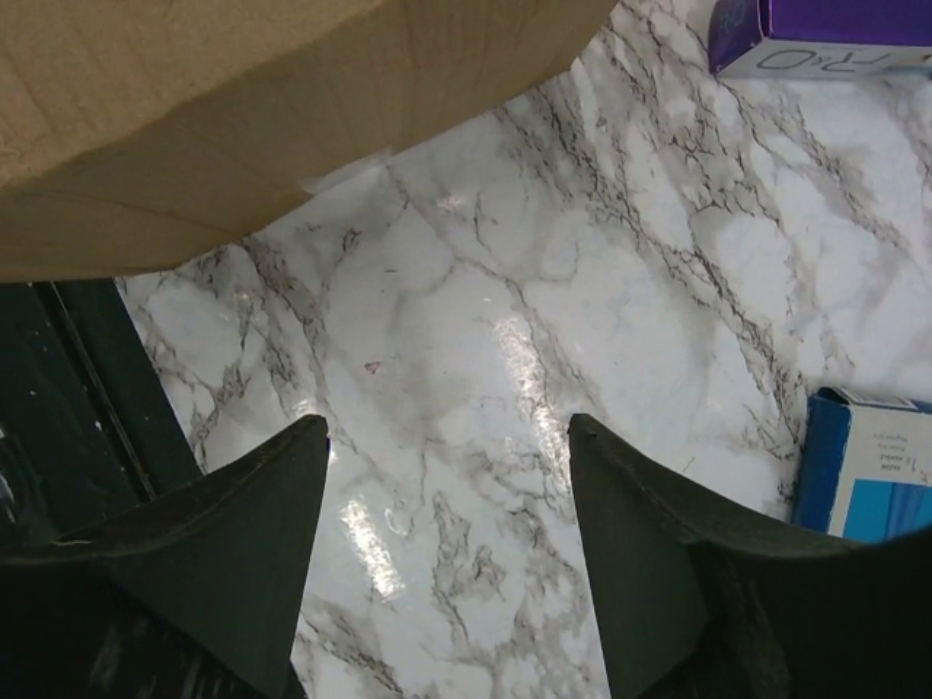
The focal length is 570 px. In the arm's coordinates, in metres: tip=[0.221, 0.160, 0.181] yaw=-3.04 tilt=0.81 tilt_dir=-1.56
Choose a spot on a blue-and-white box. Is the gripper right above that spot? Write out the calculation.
Blue-and-white box: at (865, 472)
Where the gripper would land: (428, 369)
Error right in the image ~ 0.239 m
Error up in the image ~ -0.060 m
Image right, in the arm's axes = (cos(yaw), sin(yaw)) = (cos(-3.04), sin(-3.04)) = (-0.995, -0.101)
Image up, in the arm's axes = (-sin(yaw), cos(yaw)) = (0.101, -0.995)
Move = error right * image right + error up * image up = 0.239 * (-0.995, -0.101) + (-0.060) * (0.101, -0.995) = (-0.244, 0.036) m
Target = tip + move = (0.221, 0.160) + (-0.244, 0.036) = (-0.023, 0.196) m
Length of the move = sqrt((-0.244)**2 + 0.036**2) = 0.247 m
Lined up (within 0.02 m)? 0.247 >= 0.02, so no
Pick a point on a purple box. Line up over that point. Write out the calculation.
Purple box: at (759, 37)
Where the gripper would land: (428, 369)
Error right in the image ~ 0.158 m
Error up in the image ~ 0.161 m
Image right, in the arm's axes = (cos(yaw), sin(yaw)) = (cos(-3.04), sin(-3.04)) = (-0.995, -0.101)
Image up, in the arm's axes = (-sin(yaw), cos(yaw)) = (0.101, -0.995)
Move = error right * image right + error up * image up = 0.158 * (-0.995, -0.101) + 0.161 * (0.101, -0.995) = (-0.141, -0.176) m
Target = tip + move = (0.221, 0.160) + (-0.141, -0.176) = (0.080, -0.016) m
Length of the move = sqrt((-0.141)**2 + (-0.176)**2) = 0.226 m
Lined up before moving (within 0.02 m)? 0.226 >= 0.02, so no
